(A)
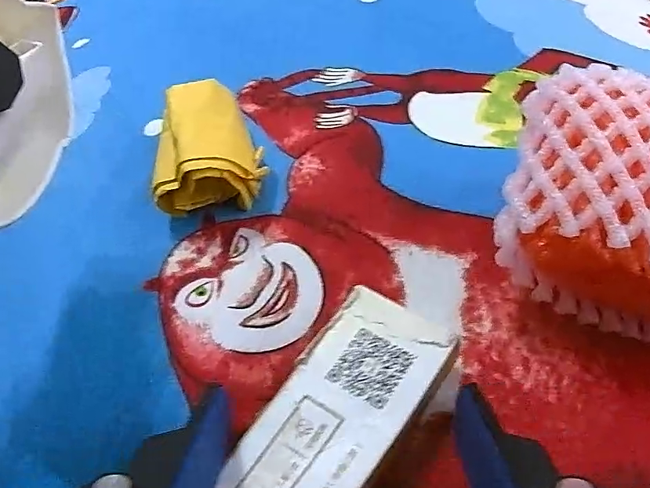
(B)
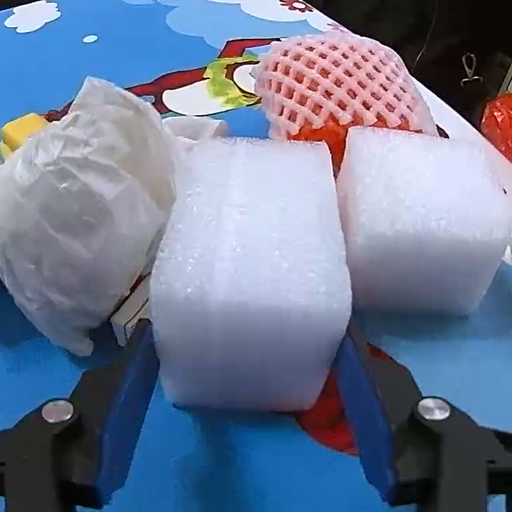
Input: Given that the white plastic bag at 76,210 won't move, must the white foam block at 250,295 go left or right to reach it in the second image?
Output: Left
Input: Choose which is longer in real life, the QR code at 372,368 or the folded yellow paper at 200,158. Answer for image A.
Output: The folded yellow paper
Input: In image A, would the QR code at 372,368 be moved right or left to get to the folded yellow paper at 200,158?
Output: Left
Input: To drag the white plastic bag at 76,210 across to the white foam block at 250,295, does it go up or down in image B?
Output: Down
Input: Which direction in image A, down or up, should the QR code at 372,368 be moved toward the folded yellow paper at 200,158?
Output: Up
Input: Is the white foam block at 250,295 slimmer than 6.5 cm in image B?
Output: Yes
